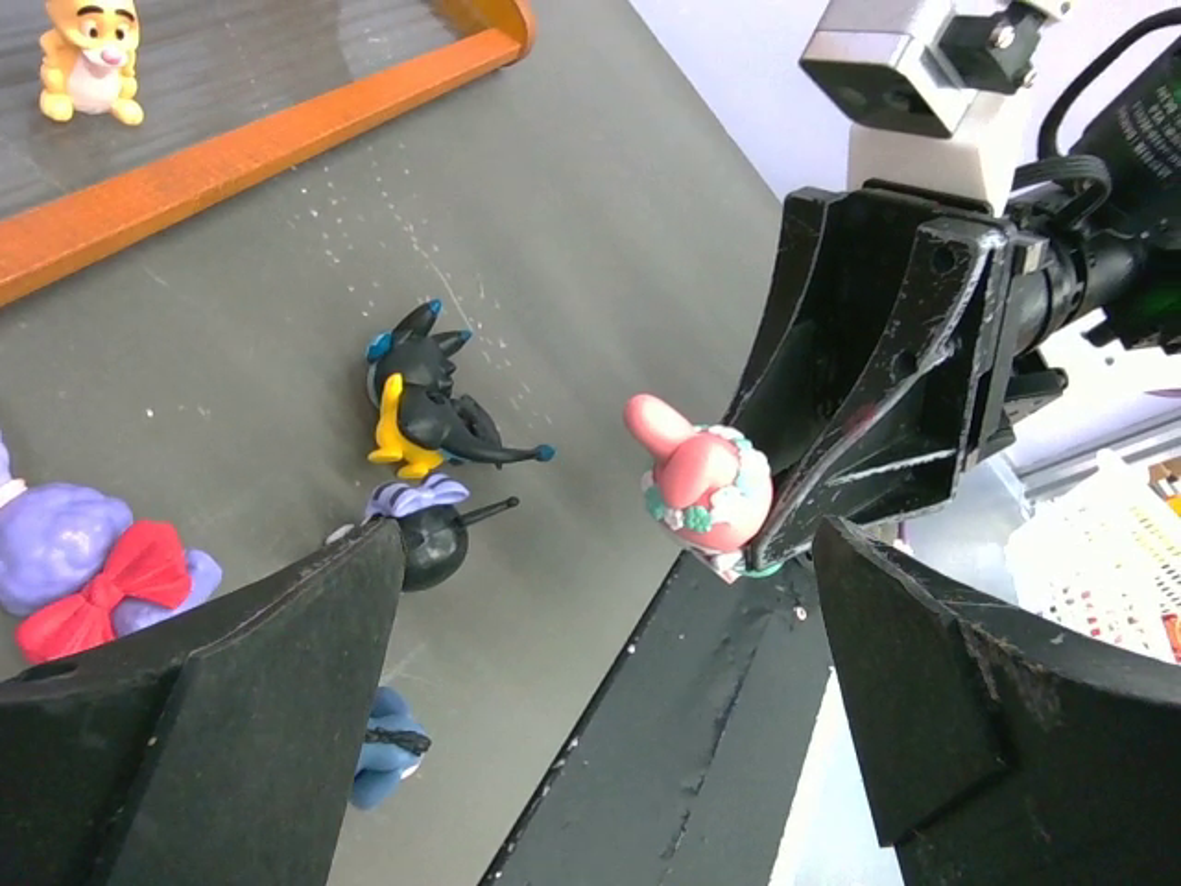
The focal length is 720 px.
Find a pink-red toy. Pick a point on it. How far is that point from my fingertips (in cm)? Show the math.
Where the fingertips would meet: at (604, 537), depth ≈ 14.9 cm
Pink-red toy: at (707, 484), depth ≈ 21.8 cm
Forward = object depth - fingertip depth = 21.8 - 14.9 = 6.9 cm
Right of the fingertips ≈ 3.2 cm
Down from the fingertips ≈ -0.7 cm
Straight-line distance = sqrt(forward^2 + right^2 + down^2) = sqrt(6.9^2 + 3.2^2 + (-0.7)^2) = 7.6 cm
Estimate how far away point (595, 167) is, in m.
0.478
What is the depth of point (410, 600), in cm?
27.0
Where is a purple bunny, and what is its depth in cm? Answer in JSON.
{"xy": [59, 526], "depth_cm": 18.4}
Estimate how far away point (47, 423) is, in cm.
21.7
